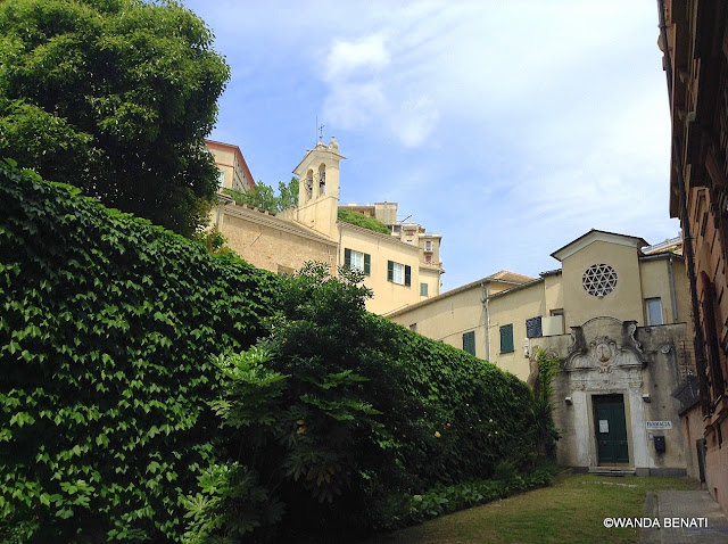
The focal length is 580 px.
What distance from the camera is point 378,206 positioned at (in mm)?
79750

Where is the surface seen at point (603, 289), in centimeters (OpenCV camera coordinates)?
(1003, 74, 2442)

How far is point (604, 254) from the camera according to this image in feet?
80.5

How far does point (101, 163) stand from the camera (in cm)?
1473

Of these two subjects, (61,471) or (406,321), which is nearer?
(61,471)

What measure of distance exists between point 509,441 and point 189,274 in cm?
1214

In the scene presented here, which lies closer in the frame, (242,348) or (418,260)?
(242,348)

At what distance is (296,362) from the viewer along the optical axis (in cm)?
773

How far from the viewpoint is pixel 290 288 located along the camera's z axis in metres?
8.96

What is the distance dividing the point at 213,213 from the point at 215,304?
22.3m

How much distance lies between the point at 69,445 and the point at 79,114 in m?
10.4

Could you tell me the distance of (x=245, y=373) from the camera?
24.5ft

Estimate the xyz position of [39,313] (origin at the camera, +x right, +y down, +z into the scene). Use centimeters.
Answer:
(-342, 44, 614)

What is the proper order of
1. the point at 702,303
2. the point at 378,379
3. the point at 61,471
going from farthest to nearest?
1. the point at 702,303
2. the point at 378,379
3. the point at 61,471

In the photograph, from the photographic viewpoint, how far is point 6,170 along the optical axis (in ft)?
20.2

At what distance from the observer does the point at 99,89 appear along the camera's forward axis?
47.5 feet

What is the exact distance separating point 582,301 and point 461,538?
18413 mm

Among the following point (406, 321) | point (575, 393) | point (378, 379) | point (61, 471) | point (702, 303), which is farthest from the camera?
point (406, 321)

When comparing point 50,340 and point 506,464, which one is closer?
point 50,340

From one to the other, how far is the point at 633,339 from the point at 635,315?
1869mm

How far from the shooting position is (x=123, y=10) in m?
15.1

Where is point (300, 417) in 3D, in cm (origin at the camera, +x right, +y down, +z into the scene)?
(-79, 182, 730)

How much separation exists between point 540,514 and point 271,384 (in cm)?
621
